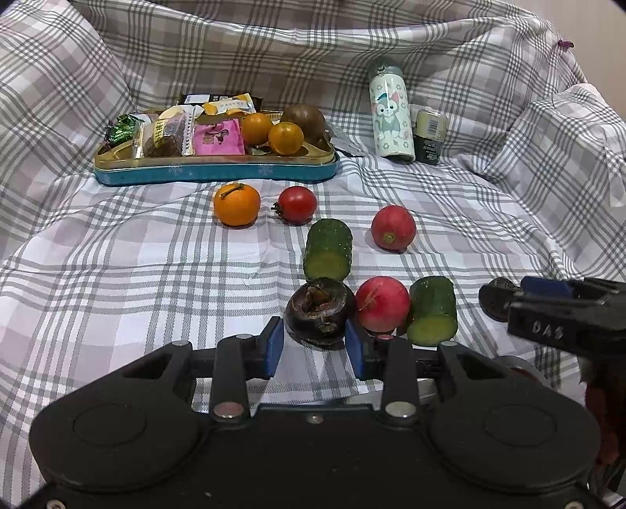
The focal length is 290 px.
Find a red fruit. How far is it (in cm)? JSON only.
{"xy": [393, 228], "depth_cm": 24.5}
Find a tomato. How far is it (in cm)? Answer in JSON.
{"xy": [297, 204], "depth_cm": 25.8}
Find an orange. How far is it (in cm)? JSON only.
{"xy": [236, 204], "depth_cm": 23.8}
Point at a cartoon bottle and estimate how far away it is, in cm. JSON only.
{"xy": [391, 117], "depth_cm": 41.7}
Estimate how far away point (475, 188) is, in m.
0.39
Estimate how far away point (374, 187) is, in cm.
35.3
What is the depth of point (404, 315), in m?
0.18
